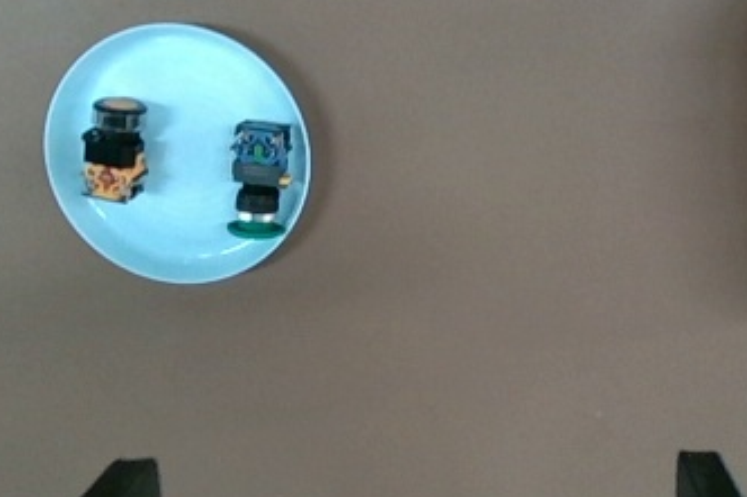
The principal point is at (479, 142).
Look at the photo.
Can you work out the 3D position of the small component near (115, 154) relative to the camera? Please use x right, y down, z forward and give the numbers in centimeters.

(-24.5, 0.8, 58.6)

